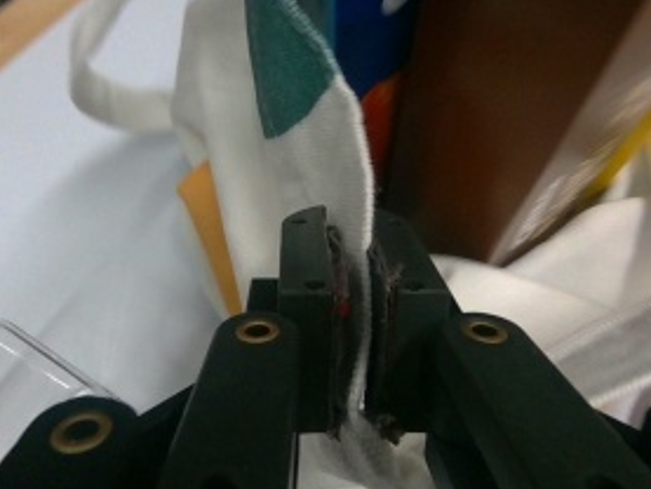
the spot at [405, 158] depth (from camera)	18.3 cm
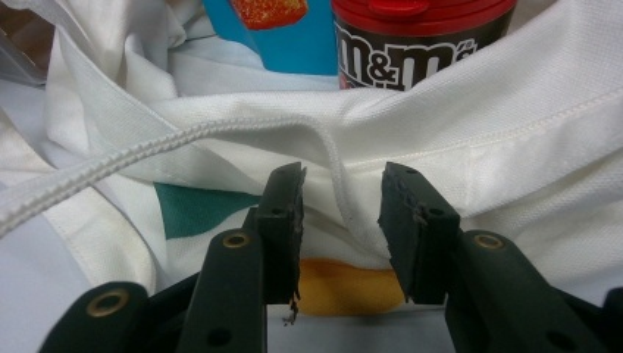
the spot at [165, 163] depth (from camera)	11.1 cm
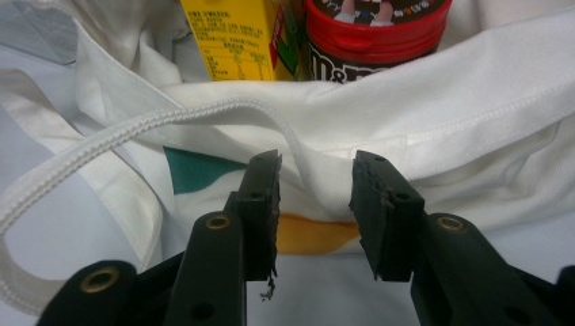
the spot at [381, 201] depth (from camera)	7.3 cm
